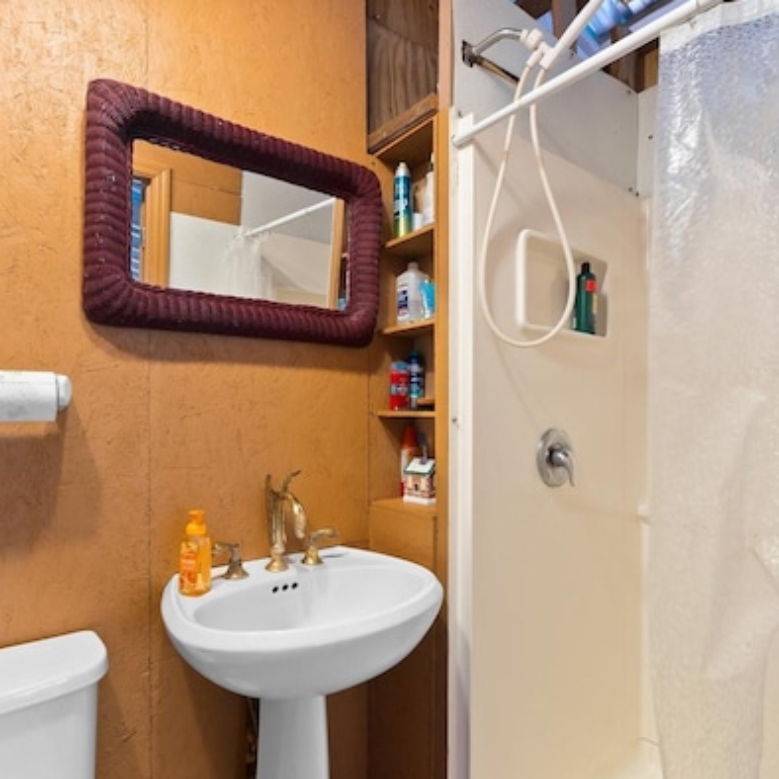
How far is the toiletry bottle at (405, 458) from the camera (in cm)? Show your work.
Endpoints: (406, 424), (406, 495)
Actual size: about 19.0 cm
Size in the image = 495 - 424 = 71 px
Focal length: about 550 px
Distance from the camera = focal length * actual size / size in the image = 550 * 19.0 / 71 = 147.2 cm
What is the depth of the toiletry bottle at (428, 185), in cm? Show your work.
Endpoints: (431, 154), (430, 224)
Actual size: about 17.5 cm
Size in the image = sqrt((431 - 430)^2 + (224 - 154)^2) = 70 px
Distance from the camera = focal length * actual size / size in the image = 550 * 17.5 / 70 = 137.5 cm
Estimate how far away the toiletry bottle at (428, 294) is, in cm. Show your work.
Endpoints: (426, 275), (431, 318)
Actual size: about 11.0 cm
Size in the image = sqrt((431 - 426)^2 + (318 - 275)^2) = 43 px
Distance from the camera = focal length * actual size / size in the image = 550 * 11.0 / 43 = 140.7 cm
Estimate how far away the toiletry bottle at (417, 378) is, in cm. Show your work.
Endpoints: (415, 348), (417, 408)
Actual size: about 15.7 cm
Size in the image = sqrt((417 - 415)^2 + (408 - 348)^2) = 60 px
Distance from the camera = focal length * actual size / size in the image = 550 * 15.7 / 60 = 143.9 cm
